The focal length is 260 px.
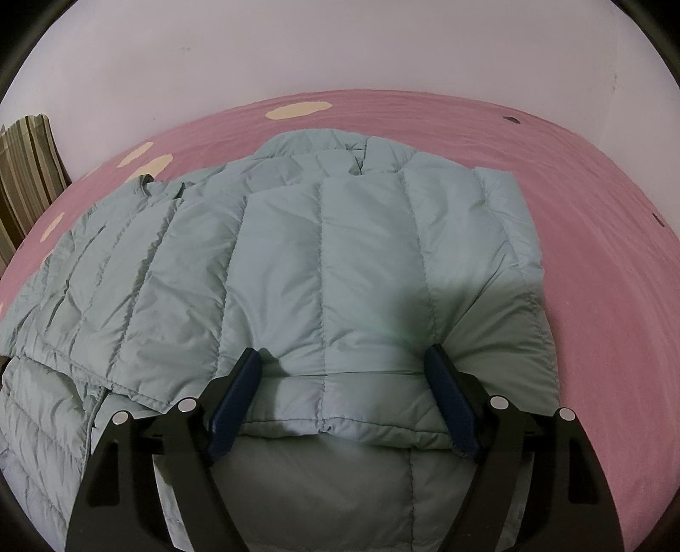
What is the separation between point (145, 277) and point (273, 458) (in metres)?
0.130

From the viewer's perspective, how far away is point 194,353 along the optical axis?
101 mm

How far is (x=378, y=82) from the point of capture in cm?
42.8

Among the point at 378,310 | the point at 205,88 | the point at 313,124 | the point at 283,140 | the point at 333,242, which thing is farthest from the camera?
the point at 205,88

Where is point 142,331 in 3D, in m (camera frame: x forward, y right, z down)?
(0.105, -0.104, 0.024)

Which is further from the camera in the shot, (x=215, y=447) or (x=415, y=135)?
(x=415, y=135)

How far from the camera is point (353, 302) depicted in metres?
0.113

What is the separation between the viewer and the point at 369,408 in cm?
8.6

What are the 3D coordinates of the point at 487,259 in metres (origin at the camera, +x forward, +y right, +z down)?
(0.119, 0.077, -0.014)

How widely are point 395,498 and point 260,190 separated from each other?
0.198 m

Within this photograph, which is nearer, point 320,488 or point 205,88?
point 320,488

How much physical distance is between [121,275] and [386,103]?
440 mm

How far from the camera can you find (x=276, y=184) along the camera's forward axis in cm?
17.8

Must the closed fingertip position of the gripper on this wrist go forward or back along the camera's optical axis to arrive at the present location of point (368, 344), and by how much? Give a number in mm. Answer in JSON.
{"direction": "back", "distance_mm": 27}

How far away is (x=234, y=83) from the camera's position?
424 mm

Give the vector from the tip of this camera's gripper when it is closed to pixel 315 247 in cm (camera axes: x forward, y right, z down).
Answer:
(0.4, -1.4, -5.7)

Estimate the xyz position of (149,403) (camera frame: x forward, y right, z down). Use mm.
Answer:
(84, -86, 53)

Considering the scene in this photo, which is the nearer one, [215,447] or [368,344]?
[215,447]

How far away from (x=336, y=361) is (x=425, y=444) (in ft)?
0.159

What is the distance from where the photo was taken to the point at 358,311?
0.110m

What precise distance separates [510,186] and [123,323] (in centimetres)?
27.0

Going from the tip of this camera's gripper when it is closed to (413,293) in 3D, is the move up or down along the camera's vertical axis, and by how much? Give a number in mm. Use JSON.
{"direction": "up", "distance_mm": 34}

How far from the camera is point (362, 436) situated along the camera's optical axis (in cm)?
8.1

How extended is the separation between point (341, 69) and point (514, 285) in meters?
0.562

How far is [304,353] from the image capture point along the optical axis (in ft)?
0.339

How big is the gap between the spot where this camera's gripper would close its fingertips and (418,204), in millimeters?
101

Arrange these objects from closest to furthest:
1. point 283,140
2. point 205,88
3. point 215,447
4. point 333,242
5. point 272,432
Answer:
point 215,447 < point 272,432 < point 333,242 < point 283,140 < point 205,88
